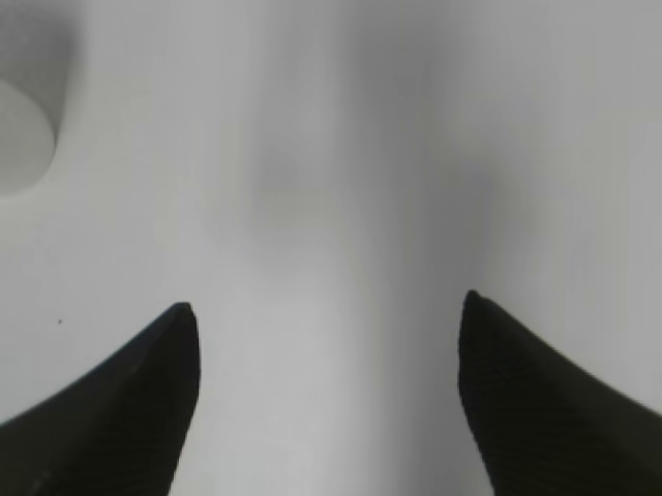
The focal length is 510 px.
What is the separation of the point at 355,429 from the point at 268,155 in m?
0.136

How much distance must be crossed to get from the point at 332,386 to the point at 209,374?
5.8 cm

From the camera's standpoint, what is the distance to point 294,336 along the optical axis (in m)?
0.240

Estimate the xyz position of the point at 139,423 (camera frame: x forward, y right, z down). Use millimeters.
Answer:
(85, -32, 32)

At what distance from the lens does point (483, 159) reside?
0.781ft

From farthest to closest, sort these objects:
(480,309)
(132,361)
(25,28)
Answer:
1. (25,28)
2. (480,309)
3. (132,361)

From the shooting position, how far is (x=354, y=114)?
0.776ft

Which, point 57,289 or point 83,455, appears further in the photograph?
point 57,289

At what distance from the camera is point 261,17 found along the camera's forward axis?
23.5 cm

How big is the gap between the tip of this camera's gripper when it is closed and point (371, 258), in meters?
0.120

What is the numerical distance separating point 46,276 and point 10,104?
8.0 cm

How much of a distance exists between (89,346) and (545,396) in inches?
8.57

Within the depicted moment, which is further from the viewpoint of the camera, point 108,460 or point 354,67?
point 354,67

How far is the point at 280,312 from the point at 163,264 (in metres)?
0.059

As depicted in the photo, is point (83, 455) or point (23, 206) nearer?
point (83, 455)

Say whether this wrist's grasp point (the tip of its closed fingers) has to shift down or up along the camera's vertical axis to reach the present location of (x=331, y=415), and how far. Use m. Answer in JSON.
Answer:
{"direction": "down", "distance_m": 0.063}

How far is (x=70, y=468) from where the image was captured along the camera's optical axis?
6.2 cm

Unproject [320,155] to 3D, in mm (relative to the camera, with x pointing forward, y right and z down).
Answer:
(237, -6, -35)

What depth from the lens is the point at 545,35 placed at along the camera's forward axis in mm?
237

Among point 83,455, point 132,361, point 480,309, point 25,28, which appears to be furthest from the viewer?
point 25,28

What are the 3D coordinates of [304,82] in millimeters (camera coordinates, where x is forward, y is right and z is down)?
(236, -13, -68)

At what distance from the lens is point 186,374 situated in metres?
0.109

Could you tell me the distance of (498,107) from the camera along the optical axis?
9.34 inches

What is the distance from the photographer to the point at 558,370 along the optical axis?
87 millimetres

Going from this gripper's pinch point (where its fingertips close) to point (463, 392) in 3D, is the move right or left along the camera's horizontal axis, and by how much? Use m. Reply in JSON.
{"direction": "right", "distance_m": 0.031}

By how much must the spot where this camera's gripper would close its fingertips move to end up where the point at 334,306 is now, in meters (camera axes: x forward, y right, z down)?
(0.118, 0.002, 0.011)

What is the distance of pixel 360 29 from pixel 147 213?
0.428 feet
